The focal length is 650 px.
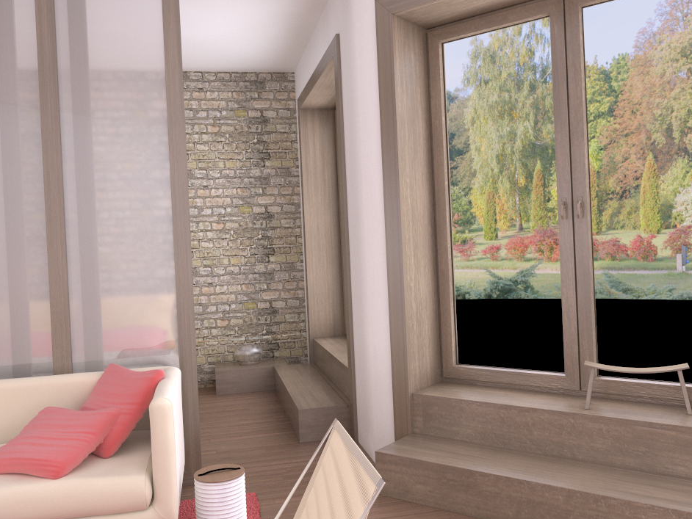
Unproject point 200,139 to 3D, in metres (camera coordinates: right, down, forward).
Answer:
(-1.49, -1.23, 6.67)

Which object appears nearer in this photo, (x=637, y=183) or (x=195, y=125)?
(x=637, y=183)

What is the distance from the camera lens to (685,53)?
3.27 metres

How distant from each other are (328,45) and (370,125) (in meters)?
1.25

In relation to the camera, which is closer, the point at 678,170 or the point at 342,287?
the point at 678,170

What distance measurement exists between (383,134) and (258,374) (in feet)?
10.7

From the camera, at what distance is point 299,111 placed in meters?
6.44

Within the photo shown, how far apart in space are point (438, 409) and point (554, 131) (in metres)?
1.74

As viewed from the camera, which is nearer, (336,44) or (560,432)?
(560,432)

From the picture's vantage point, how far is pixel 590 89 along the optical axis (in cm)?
357

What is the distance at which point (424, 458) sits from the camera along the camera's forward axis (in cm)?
347

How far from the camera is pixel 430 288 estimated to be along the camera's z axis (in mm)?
4145

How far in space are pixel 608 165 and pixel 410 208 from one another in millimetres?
1147

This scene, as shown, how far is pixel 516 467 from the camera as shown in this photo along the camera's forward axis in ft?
10.7

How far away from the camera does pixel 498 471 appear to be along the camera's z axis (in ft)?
10.6

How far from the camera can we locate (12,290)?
3.75 meters

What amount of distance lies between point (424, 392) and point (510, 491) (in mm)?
916

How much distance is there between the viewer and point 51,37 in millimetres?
3722

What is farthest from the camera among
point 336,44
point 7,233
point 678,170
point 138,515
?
point 336,44

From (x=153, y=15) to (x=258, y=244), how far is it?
323 centimetres

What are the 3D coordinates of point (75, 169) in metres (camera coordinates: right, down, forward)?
(-1.57, -0.52, 3.77)

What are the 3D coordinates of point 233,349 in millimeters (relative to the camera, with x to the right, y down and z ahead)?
(-1160, 935, 6764)

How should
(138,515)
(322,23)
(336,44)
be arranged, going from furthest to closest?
1. (322,23)
2. (336,44)
3. (138,515)
